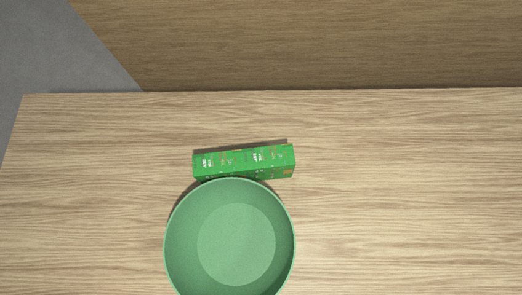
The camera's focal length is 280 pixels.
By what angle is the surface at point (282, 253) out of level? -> Approx. 64 degrees.
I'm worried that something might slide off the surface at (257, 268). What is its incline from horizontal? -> Approx. 0 degrees.
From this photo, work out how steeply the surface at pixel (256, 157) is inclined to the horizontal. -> Approx. 0 degrees.
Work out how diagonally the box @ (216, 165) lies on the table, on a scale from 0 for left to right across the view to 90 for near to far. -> Approx. 7 degrees.
